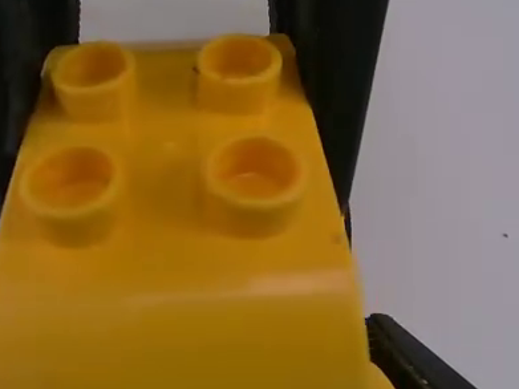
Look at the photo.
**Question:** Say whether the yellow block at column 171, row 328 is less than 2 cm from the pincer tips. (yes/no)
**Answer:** no

